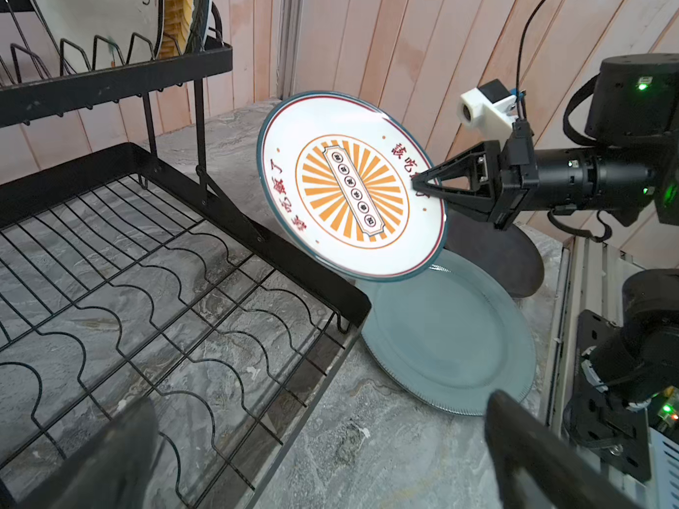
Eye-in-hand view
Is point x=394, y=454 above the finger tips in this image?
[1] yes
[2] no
2
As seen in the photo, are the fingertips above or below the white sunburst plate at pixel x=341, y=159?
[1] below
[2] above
1
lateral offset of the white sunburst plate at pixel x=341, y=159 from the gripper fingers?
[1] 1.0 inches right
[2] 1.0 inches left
1
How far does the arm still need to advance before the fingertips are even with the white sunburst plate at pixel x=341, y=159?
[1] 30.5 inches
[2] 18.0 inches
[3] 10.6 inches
3
